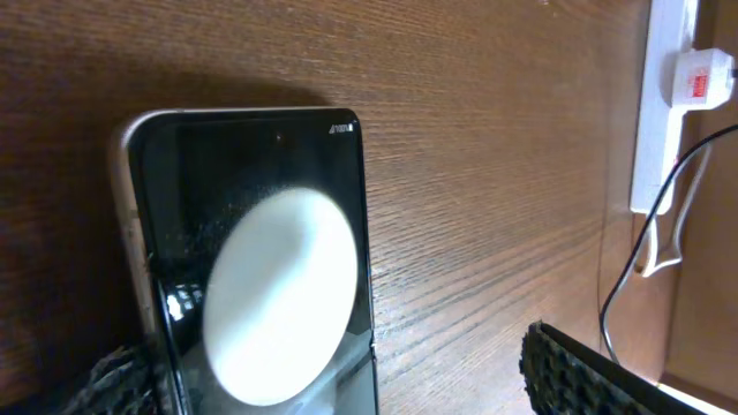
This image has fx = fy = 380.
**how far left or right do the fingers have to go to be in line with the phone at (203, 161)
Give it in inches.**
1.3 to the left

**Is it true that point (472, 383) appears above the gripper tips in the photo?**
no

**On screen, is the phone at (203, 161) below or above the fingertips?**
above

